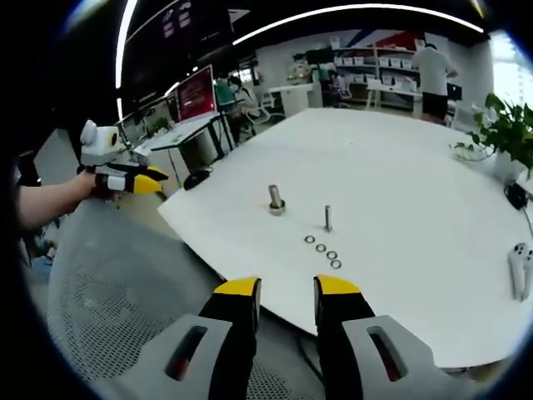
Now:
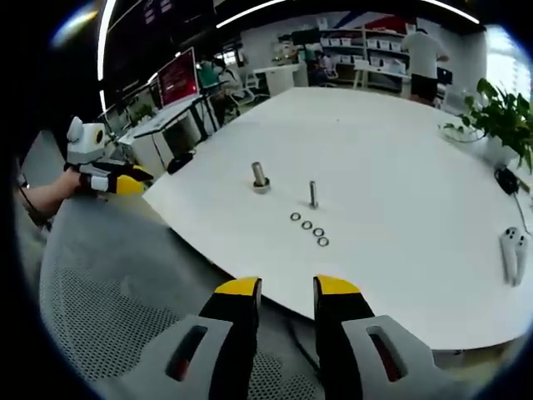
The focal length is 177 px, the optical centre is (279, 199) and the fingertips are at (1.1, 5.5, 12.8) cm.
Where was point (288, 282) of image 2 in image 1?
[299, 303]
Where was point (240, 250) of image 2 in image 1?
[253, 269]
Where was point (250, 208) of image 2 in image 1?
[265, 229]
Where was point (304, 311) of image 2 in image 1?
[311, 329]
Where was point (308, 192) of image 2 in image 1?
[323, 216]
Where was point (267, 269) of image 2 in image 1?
[280, 289]
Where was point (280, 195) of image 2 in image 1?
[295, 217]
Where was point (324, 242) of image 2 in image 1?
[337, 264]
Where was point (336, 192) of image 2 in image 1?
[350, 216]
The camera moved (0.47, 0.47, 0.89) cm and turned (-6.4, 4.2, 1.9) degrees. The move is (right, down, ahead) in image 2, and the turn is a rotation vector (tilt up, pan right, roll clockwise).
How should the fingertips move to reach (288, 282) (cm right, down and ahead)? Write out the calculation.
Same point in image 1: (299, 303)
Lens distortion: too large to triangulate
Depth by eye ≈ 23.8 cm
Right of the camera ≈ 1.3 cm
Down from the camera ≈ 12.0 cm
From the fingertips = (right, down, depth) − fingertips = (1.3, 12.0, 23.8) − (1.1, 5.5, 12.8) = (0.2, 6.5, 11.0) cm
Is that point where the fingertips would close? no
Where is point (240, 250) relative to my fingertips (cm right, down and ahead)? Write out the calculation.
Same point in image 1: (253, 269)
Lens distortion: small
Without the rotation = (253, 269) rotated by (6.4, -4.2, -1.9) degrees = (243, 249)
Shift in x = 243 − 240 = 3 px, too small to triangulate
Depth by eye ≈ 28.9 cm
Right of the camera ≈ -6.8 cm
Down from the camera ≈ 8.7 cm
From the fingertips = (right, down, depth) − fingertips = (-6.8, 8.7, 28.9) − (1.1, 5.5, 12.8) = (-7.9, 3.2, 16.1) cm
Is that point where the fingertips would close? no
